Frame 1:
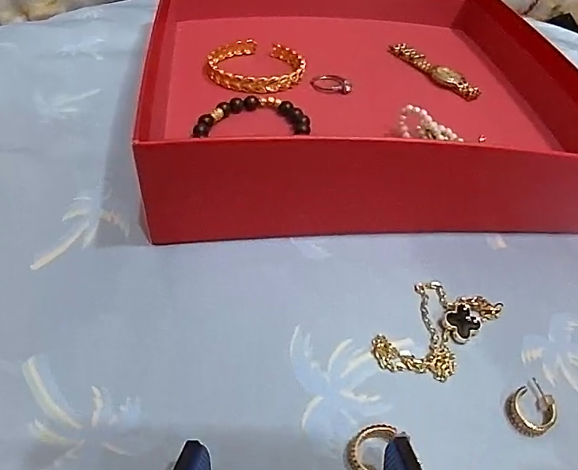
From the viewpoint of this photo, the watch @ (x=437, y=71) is 30.1 cm away.
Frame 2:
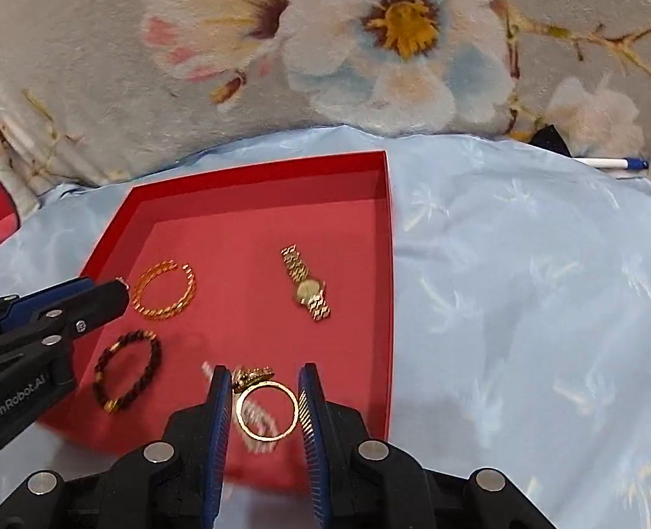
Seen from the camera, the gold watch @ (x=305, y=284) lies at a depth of 27.6 cm.
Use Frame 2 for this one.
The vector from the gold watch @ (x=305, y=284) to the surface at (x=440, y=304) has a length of 9.8 cm.
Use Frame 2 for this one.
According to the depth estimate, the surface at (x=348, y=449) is 8.2 cm from the camera.
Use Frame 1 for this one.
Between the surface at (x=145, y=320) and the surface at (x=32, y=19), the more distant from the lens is the surface at (x=32, y=19).
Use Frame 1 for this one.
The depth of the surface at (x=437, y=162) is 17.4 cm.
